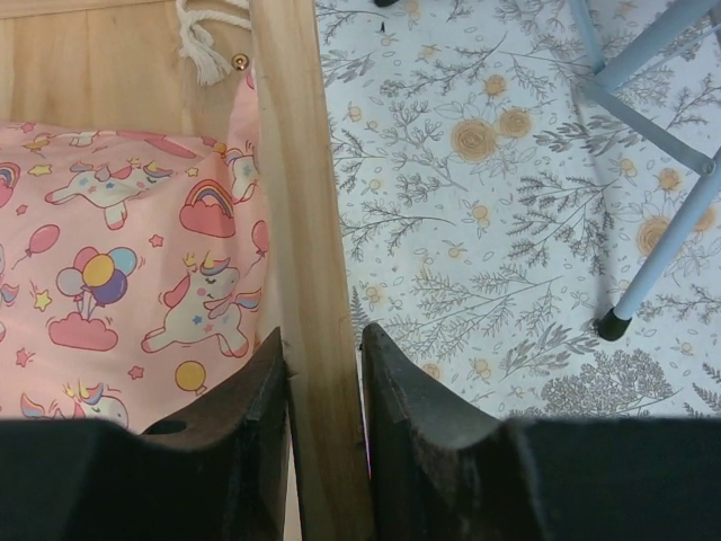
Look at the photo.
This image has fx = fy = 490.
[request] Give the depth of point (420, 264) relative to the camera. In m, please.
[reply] approximately 0.419 m
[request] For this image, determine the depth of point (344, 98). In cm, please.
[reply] approximately 43.7 cm
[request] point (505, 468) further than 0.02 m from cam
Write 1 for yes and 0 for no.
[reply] 1
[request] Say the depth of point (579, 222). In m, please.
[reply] approximately 0.432 m
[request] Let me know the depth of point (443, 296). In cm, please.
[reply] approximately 41.6 cm
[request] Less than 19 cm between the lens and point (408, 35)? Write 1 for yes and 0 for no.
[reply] 0
